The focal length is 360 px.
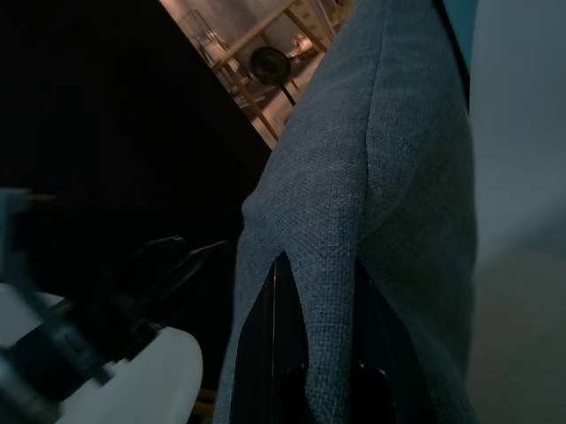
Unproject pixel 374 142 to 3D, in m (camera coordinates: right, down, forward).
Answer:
(0.027, -0.019, 0.106)

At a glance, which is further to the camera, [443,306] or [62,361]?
[62,361]

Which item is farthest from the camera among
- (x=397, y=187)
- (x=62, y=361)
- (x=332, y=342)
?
(x=62, y=361)

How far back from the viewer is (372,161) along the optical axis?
10.2cm

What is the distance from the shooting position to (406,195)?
0.387 feet

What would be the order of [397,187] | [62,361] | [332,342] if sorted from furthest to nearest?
[62,361], [397,187], [332,342]

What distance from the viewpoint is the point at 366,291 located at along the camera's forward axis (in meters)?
0.077

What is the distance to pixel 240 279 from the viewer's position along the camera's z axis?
0.454 feet

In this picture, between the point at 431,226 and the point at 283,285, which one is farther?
the point at 431,226

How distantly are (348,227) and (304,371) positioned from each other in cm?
3.3

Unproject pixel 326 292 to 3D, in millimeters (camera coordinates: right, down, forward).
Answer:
(9, 17, 73)

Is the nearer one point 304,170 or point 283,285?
point 283,285

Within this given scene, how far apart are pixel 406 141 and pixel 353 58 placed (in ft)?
0.158

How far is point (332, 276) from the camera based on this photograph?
7.5cm

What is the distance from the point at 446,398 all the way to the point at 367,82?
0.100 metres

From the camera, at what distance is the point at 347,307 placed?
0.235ft

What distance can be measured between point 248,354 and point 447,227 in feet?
0.311

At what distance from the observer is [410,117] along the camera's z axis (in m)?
0.120

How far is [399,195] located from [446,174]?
3.7 centimetres

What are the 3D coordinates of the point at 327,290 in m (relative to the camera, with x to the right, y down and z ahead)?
(0.009, 0.017, 0.074)

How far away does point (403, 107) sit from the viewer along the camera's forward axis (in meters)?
0.121

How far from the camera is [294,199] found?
3.94 inches

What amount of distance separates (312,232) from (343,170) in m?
0.021
